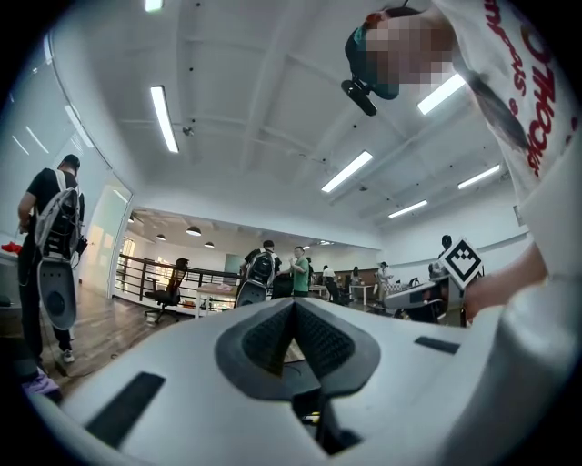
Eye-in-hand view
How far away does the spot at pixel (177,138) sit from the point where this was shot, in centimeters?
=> 213 centimeters
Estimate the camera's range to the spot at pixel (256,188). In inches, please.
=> 137 inches
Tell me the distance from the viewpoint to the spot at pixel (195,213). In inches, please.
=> 105 inches
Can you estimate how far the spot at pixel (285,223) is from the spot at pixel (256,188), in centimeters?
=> 119 centimeters
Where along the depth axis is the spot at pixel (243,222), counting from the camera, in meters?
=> 3.09 meters
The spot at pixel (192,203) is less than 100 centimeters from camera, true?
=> No
